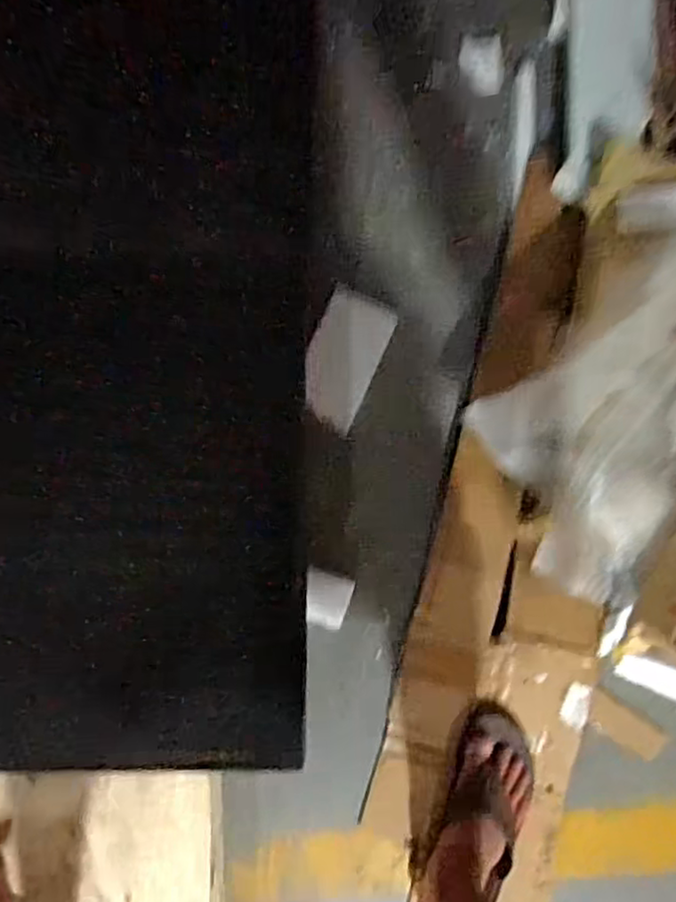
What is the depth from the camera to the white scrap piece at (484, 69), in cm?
93.9
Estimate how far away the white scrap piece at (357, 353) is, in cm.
89.6
